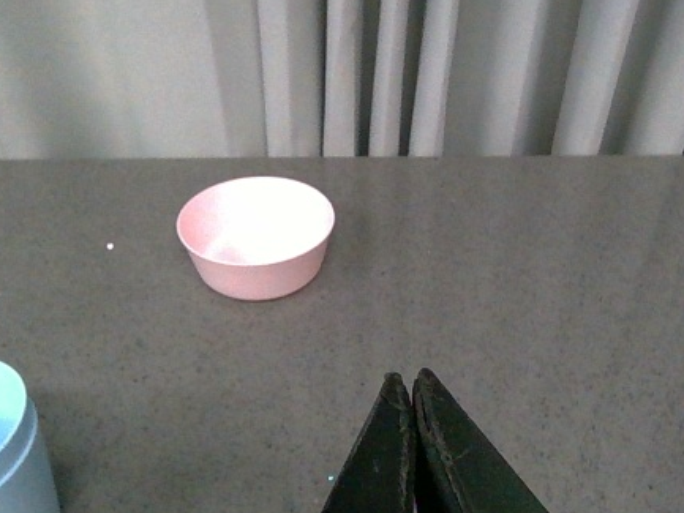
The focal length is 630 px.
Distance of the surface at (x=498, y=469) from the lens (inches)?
Roughly 3.0 inches
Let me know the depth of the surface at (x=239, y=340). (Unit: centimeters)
Roughly 44.1 centimeters
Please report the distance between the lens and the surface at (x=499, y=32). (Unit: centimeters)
Roughly 59.8 centimeters
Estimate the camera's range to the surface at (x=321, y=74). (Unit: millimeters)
Roughly 615 millimeters
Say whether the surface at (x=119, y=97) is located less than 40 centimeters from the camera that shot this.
Nope
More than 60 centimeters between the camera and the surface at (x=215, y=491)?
Nope
